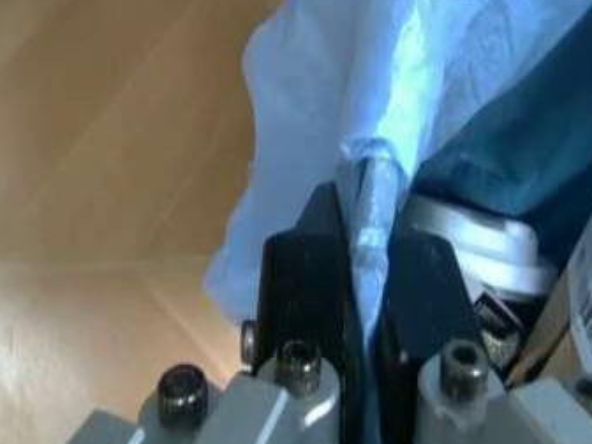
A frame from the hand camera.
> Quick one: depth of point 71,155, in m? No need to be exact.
From the viewpoint of this photo, point 71,155 is 0.80 metres away.
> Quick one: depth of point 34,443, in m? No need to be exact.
From the viewpoint of this photo, point 34,443 is 0.72 metres away.
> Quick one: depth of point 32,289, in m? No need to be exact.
From the viewpoint of this photo, point 32,289 is 0.76 metres away.
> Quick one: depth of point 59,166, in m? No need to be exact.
From the viewpoint of this photo, point 59,166 is 0.79 metres away.
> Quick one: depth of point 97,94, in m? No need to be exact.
From the viewpoint of this photo, point 97,94 is 0.82 metres away.
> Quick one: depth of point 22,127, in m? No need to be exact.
From the viewpoint of this photo, point 22,127 is 0.79 metres away.
